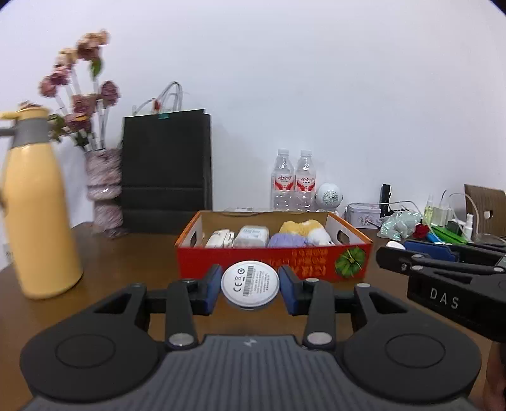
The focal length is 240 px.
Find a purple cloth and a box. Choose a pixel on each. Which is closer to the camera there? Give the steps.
Purple cloth: pixel (288, 239), depth ≈ 47.9 cm
Box: pixel (345, 261), depth ≈ 37.2 cm
Depths: 37.2 < 47.9
Answer: box
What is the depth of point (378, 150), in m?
0.694
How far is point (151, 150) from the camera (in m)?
0.570
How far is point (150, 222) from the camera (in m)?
0.604
